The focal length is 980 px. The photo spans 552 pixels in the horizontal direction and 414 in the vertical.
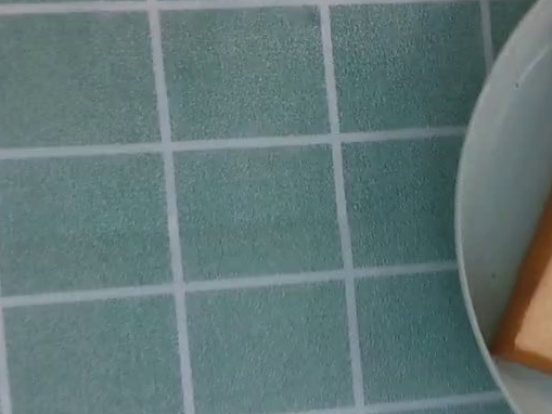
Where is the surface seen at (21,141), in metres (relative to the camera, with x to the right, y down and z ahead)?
(-0.067, -0.017, 0.261)

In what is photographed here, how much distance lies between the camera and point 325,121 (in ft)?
0.915

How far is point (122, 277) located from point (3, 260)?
0.031 m

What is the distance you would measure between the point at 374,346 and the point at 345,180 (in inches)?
1.89

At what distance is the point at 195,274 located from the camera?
0.882 ft

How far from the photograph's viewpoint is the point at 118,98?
268mm

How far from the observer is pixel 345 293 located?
0.904ft

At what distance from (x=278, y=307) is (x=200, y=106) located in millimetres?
60

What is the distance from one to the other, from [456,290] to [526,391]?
3.6cm

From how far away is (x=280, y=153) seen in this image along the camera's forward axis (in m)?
0.276

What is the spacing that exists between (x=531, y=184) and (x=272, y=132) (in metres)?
0.078

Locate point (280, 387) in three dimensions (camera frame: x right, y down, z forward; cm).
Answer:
(0.1, 5.1, 27.1)

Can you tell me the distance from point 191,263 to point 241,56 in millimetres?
59

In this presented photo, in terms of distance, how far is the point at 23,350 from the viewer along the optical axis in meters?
0.257

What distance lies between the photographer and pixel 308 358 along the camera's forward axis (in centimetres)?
27.3

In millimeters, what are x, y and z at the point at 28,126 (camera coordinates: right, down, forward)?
(-65, -21, 262)

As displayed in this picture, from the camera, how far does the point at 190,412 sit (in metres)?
0.266

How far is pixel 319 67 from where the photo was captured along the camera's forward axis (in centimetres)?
28.0
